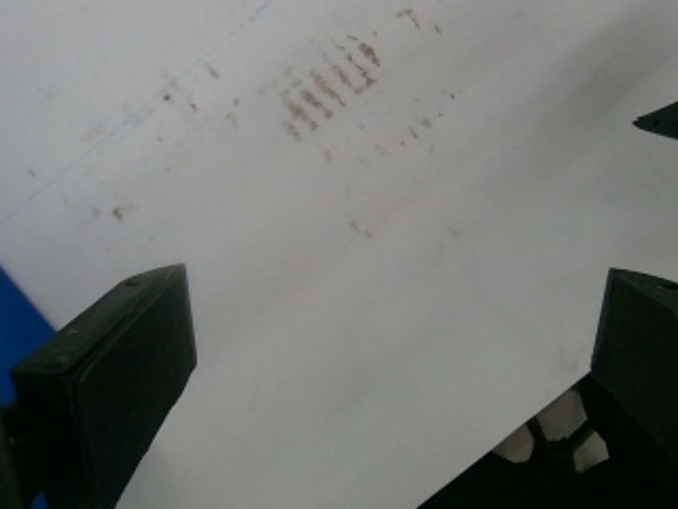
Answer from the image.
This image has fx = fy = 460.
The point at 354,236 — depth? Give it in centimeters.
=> 28.1 cm
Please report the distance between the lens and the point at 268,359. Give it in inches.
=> 11.2 in
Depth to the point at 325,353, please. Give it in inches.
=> 11.2 in
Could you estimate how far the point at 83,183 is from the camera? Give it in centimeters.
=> 28.0 cm
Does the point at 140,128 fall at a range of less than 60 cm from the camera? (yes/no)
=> yes
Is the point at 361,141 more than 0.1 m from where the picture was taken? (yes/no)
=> yes
